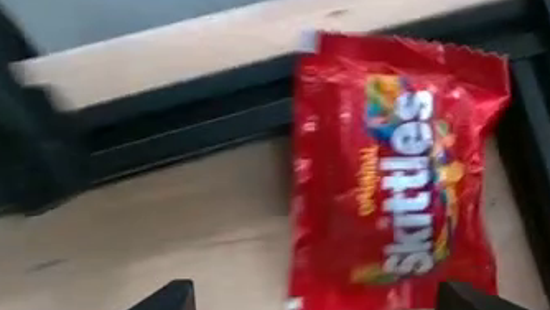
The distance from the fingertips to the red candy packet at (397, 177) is 55 mm.
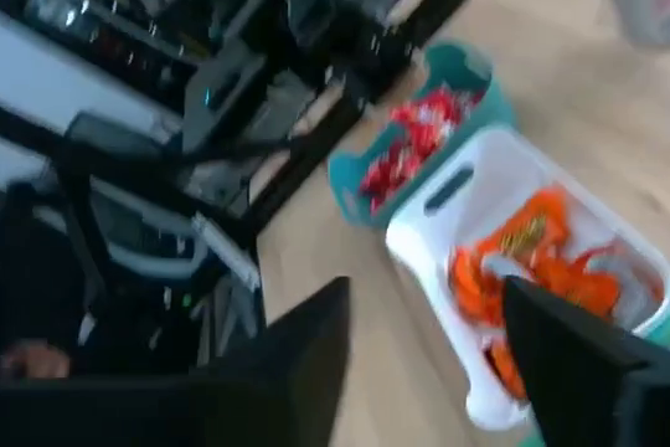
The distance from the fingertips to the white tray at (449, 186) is 257 mm.
